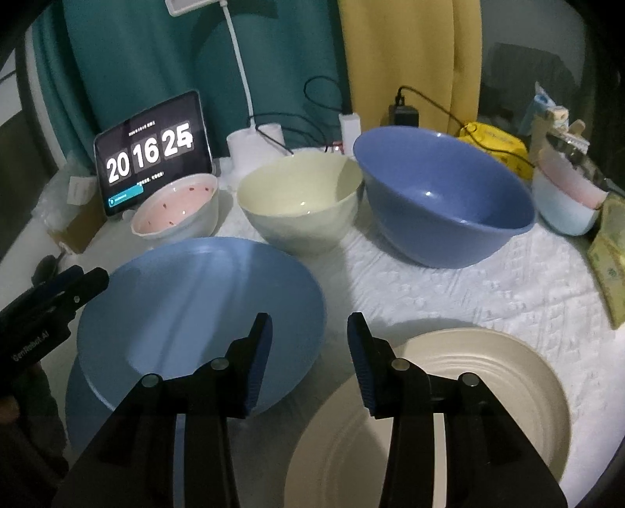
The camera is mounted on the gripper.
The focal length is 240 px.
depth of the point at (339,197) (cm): 26
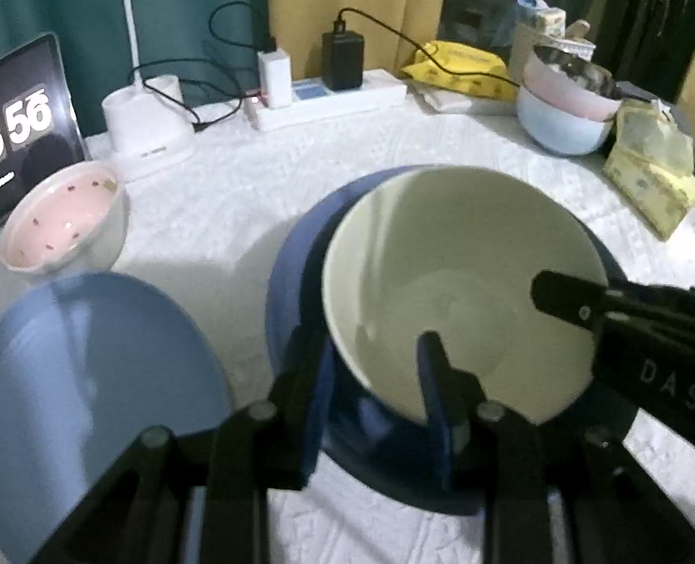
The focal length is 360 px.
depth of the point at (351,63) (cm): 35
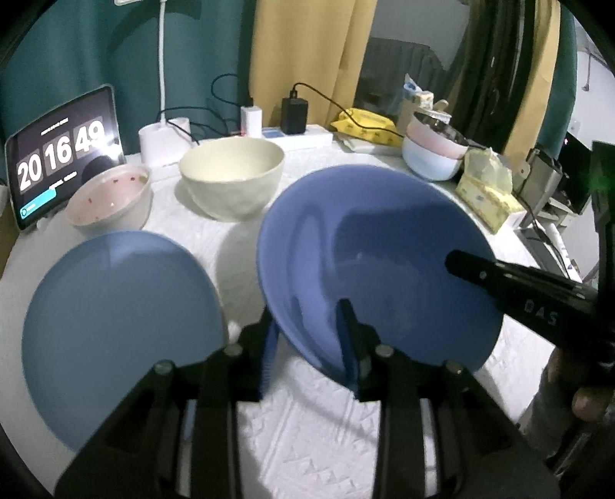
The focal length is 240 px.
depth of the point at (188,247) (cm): 22
